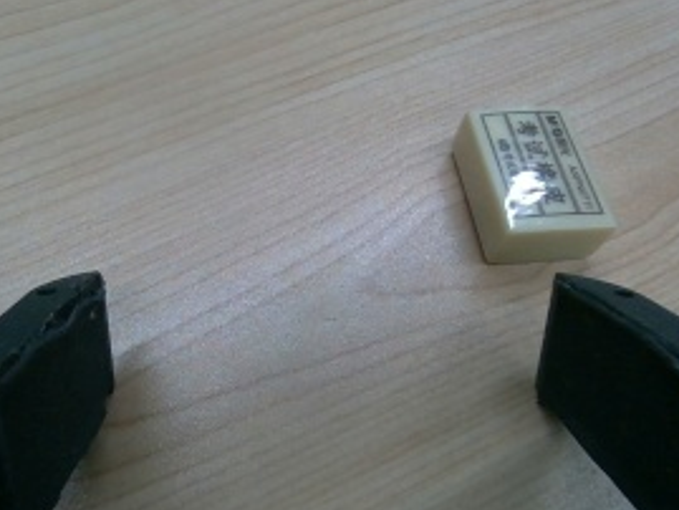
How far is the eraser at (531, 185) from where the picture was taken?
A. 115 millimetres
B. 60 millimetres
A
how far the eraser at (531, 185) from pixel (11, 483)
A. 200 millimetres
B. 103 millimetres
B
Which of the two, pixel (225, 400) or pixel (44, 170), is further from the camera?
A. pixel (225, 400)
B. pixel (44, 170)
B
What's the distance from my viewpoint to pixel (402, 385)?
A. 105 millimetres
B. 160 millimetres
A
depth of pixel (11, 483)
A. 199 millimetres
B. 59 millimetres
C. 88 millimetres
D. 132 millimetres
B
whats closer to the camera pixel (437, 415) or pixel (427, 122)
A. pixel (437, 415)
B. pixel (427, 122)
A
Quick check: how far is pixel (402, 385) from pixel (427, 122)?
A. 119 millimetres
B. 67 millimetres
B
